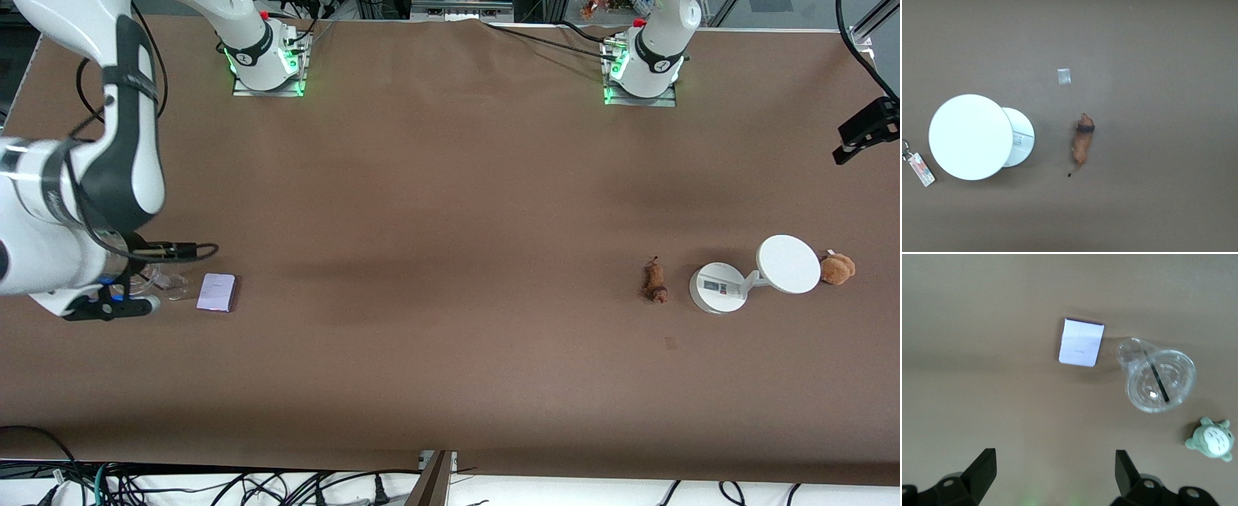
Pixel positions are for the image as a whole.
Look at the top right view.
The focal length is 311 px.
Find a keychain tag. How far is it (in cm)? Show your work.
Pixel: (920, 169)
Edge pixels: (911, 155), (931, 183)
Size in the image = sqrt((931 - 911)^2 + (183 - 155)^2) = 34 px
Real size ≈ 7.3 cm
Distance = focal length * real size / size in the image = 311 * 7.3 / 34 = 66.8 cm
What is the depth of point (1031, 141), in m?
0.620
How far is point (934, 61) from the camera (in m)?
0.647
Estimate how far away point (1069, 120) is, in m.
0.643
